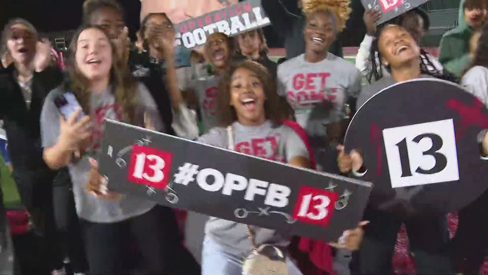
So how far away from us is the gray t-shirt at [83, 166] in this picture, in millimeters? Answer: Roughly 2741 mm.
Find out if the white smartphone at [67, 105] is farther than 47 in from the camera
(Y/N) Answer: Y
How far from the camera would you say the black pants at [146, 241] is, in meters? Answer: Looks like 2.811 m.
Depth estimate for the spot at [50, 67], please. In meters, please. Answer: I'd say 2.728 m.
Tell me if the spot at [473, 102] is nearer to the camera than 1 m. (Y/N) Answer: N
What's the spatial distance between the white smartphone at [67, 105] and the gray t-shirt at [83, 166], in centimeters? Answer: I'd say 26.3 cm.
